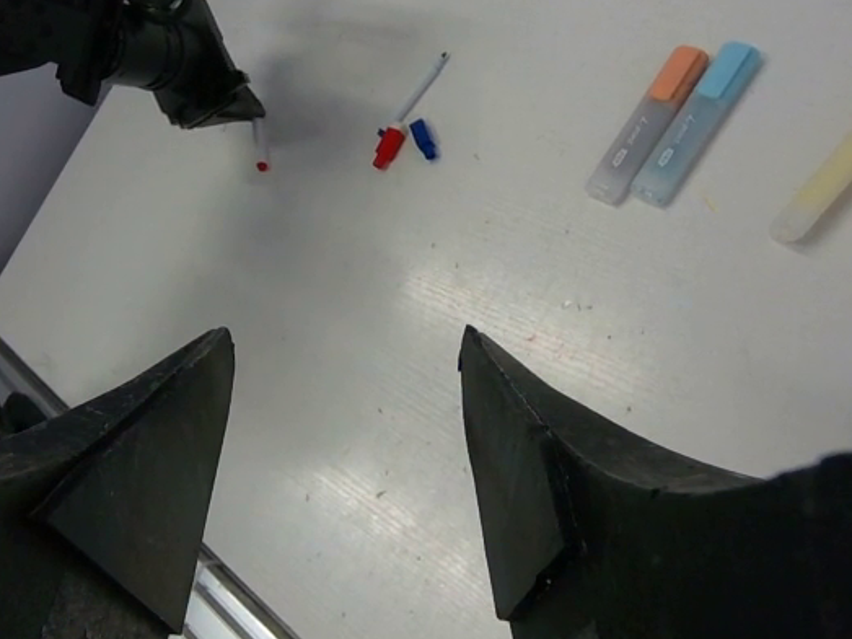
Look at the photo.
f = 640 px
Compared to the orange-capped pen near <685, 66>, is the red cap near <391, 142> more to the left or to the right in this photo? Format: JSON
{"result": "left"}

The yellow pen near <807, 199> left of the jaws? Format: JSON
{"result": false}

Hey, in this wrist-cam shot, is the yellow pen near <807, 199> down or up from the orange-capped pen near <685, 66>? Format: JSON
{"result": "down"}

